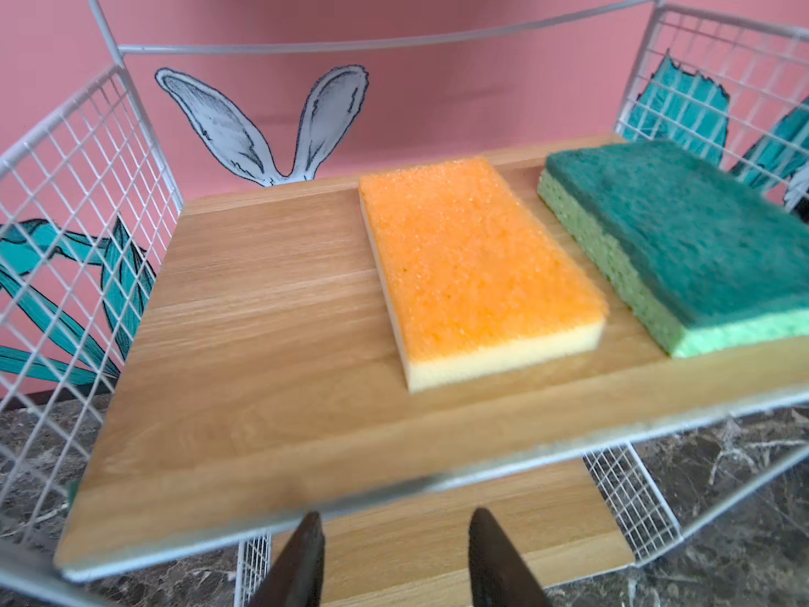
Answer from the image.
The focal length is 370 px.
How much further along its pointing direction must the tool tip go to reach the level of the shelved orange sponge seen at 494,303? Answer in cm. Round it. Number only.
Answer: 5
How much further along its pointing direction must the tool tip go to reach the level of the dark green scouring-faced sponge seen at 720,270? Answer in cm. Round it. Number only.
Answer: 6
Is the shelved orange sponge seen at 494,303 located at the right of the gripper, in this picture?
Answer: yes
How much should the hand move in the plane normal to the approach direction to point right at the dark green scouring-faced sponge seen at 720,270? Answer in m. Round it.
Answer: 0.12 to the right, 0.04 up
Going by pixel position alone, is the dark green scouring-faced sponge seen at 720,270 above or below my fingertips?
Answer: above
